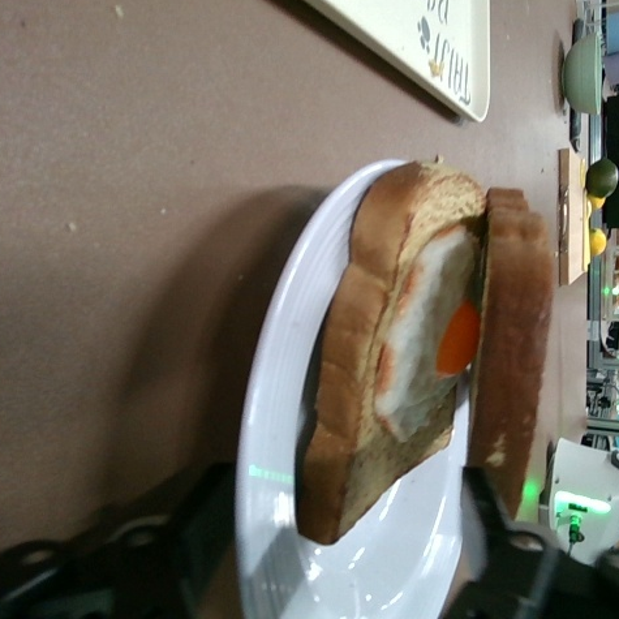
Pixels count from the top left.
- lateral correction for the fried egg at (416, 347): right
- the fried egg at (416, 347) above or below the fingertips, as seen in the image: above
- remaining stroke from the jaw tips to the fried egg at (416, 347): 25 millimetres
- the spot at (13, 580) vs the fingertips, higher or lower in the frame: lower
